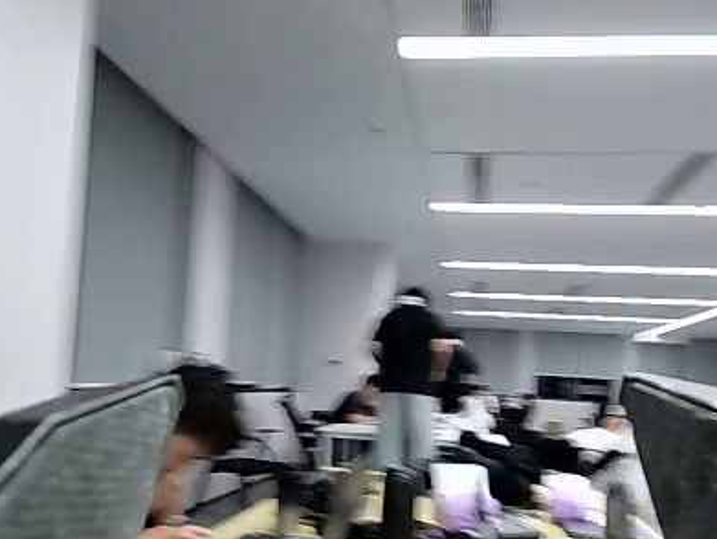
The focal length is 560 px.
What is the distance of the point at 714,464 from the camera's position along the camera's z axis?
0.066 metres

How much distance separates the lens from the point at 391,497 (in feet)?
3.508

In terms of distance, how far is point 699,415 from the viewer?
7.0 centimetres

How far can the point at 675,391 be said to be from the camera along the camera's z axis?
0.250ft

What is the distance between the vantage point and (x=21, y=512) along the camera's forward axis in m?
0.060

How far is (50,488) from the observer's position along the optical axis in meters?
0.065

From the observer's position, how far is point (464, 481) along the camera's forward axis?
3.730 feet

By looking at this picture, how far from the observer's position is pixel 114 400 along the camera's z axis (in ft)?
0.256

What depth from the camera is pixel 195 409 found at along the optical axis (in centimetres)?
108.1
